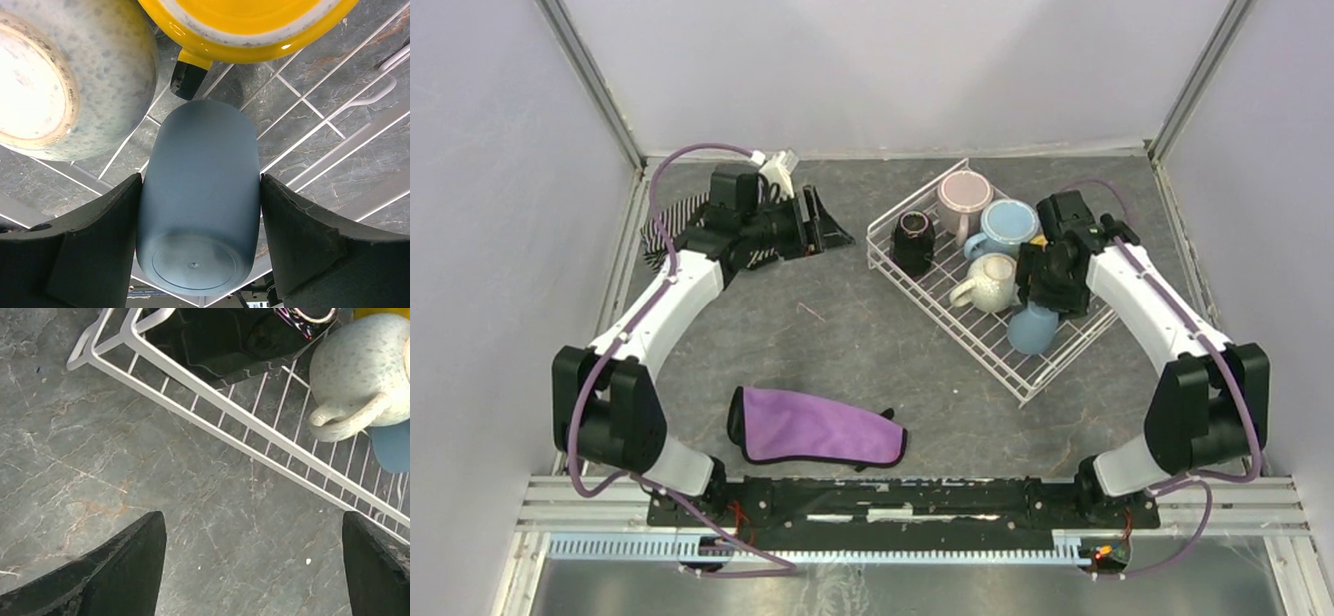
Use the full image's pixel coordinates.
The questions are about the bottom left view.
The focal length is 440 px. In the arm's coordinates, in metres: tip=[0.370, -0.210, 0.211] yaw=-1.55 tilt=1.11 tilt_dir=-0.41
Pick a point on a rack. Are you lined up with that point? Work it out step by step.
Rack: at (230, 413)
Spot straight below the gripper: (73, 506)
Offset right in the image ≈ 0.065 m
Offset up in the image ≈ 0.058 m
Image right, in the arm's axes = (cos(yaw), sin(yaw)) = (cos(-1.55), sin(-1.55)) = (0.021, -1.000)
Image up, in the arm's axes = (-sin(yaw), cos(yaw)) = (1.000, 0.021)
Move = offset right × image right + offset up × image up = 0.065 × (0.021, -1.000) + 0.058 × (1.000, 0.021) = (0.059, -0.064) m
Goal = tip + move = (0.370, -0.210) + (0.059, -0.064) = (0.429, -0.274) m
Length of the move = √(0.059² + (-0.064)²) = 0.087 m
Lined up (within 0.02 m)? 0.087 ≥ 0.02, so no
